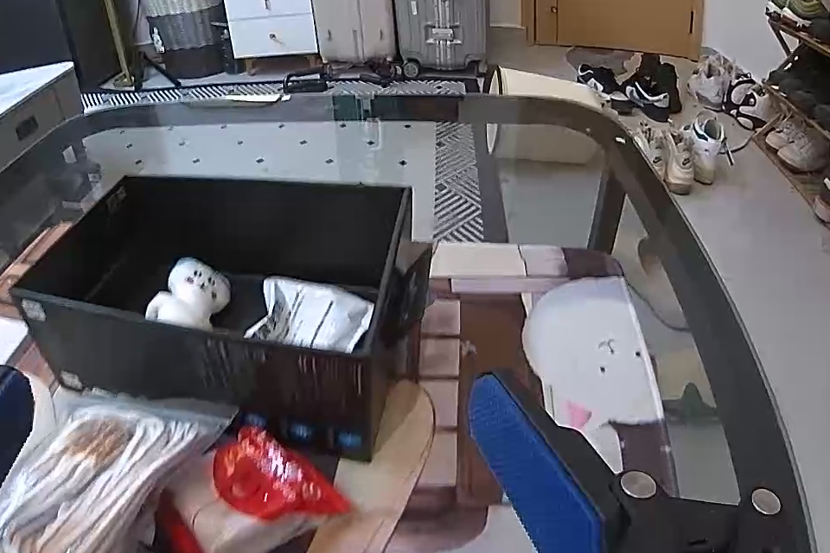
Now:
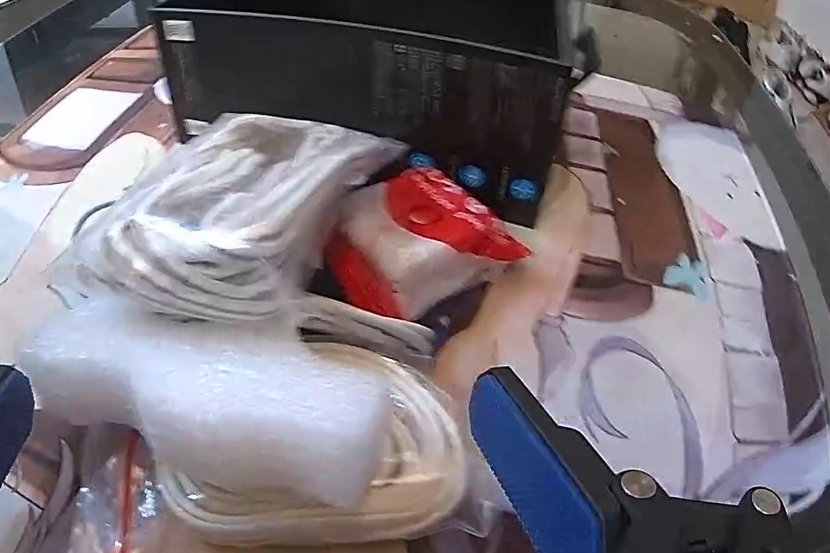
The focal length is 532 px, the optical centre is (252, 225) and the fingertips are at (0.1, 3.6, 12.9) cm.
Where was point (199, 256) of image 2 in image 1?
out of view
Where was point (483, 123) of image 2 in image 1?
[297, 397]
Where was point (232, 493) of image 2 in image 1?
out of view
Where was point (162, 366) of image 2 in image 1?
out of view
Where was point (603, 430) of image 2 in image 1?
out of view
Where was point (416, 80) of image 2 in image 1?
[231, 367]
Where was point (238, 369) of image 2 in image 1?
out of view
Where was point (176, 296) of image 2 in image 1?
out of view
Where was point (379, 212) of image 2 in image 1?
[208, 482]
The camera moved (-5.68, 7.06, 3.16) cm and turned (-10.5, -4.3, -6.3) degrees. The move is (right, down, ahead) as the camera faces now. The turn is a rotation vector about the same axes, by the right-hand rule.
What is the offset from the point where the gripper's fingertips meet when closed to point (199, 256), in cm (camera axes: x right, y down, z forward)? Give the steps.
Match in image 1: out of view, so can't triangulate
Depth ~ 11.9 cm
Right of the camera = (x - centre x) * depth / focal length = (199 - 252) * 11.9 / 532 = -1.2 cm
Down from the camera = (y - centre y) * depth / focal length = (256 - 225) * 11.9 / 532 = 0.7 cm
Offset = (right, down, depth) - fingertips = (-1.2, 0.7, 11.9) - (0.1, 3.6, 12.9) = (-1.3, -2.9, -1.0) cm
Between the fingers? no
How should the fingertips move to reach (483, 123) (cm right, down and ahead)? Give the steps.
Match in image 1: (297, 397)
Lens distortion: too large to triangulate
Depth ~ 18.1 cm
Right of the camera ~ 8.6 cm
Down from the camera ~ -3.8 cm
Offset = (right, down, depth) - fingertips = (8.6, -3.8, 18.1) - (0.1, 3.6, 12.9) = (8.5, -7.4, 5.2) cm
Between the fingers? no
